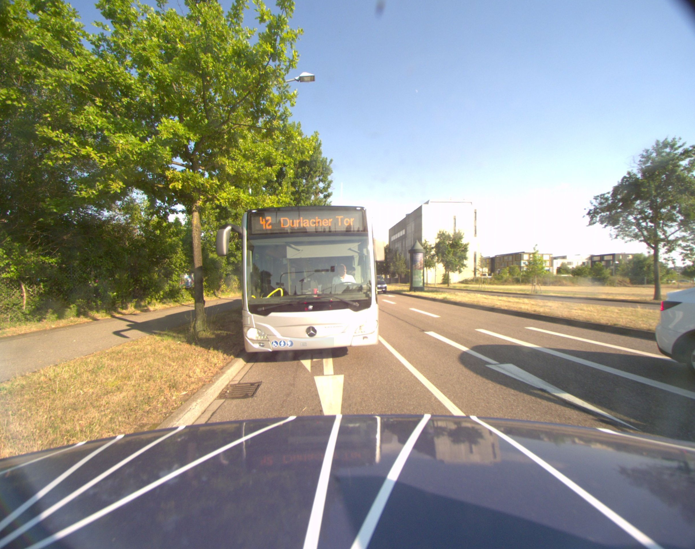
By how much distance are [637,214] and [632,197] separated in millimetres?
3962

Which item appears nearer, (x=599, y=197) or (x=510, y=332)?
(x=510, y=332)

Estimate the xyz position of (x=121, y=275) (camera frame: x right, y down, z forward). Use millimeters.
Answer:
(-9319, 31, 10462)

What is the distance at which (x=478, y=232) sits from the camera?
7986 cm

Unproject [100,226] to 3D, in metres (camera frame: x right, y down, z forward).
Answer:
(-7.77, -1.51, 8.02)

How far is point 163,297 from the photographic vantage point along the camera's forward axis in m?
12.6

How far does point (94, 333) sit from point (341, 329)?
25.3ft

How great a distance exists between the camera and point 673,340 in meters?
3.81

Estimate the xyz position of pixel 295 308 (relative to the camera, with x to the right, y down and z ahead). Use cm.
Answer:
(-92, 59, 452)

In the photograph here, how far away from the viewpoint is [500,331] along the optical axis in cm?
800

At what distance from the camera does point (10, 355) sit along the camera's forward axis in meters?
5.01

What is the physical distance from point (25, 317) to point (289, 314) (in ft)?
26.2

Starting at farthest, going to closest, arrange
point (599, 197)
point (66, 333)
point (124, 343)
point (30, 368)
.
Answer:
point (599, 197)
point (66, 333)
point (124, 343)
point (30, 368)

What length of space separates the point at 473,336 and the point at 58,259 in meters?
13.8

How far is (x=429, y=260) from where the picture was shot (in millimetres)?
56065

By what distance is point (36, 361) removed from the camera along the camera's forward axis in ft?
15.7

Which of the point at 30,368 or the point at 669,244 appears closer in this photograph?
the point at 30,368

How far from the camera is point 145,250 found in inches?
451

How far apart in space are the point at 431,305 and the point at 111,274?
1540 cm

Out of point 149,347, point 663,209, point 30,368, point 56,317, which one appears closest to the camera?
point 30,368

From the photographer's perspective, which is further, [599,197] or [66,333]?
[599,197]

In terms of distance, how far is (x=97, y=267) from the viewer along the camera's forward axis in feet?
30.6

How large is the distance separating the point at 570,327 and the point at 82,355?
41.1ft
